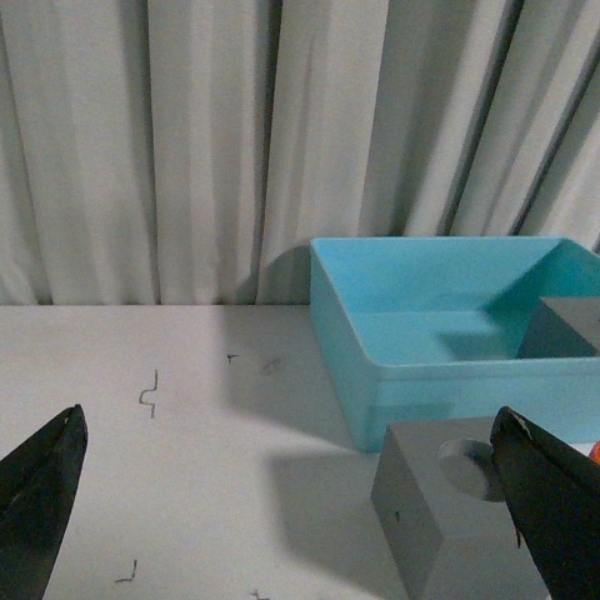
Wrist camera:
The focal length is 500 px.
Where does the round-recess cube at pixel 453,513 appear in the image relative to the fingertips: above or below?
Below

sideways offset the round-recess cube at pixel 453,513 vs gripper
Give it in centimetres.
Right: 11.7 centimetres

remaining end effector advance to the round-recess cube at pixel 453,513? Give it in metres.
0.109 metres

